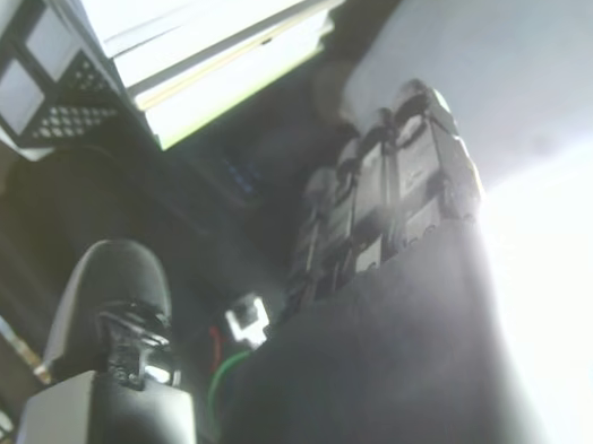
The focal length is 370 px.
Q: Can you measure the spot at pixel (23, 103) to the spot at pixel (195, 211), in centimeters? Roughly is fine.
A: ~26 centimeters
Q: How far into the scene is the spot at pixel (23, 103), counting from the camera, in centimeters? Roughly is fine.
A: ~39 centimeters
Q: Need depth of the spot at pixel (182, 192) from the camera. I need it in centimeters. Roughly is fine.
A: ~61 centimeters
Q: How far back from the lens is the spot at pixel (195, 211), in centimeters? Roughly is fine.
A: ~61 centimeters
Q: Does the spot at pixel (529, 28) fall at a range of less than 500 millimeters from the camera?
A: yes
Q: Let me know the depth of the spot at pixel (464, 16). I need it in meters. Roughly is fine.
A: ~0.31 meters
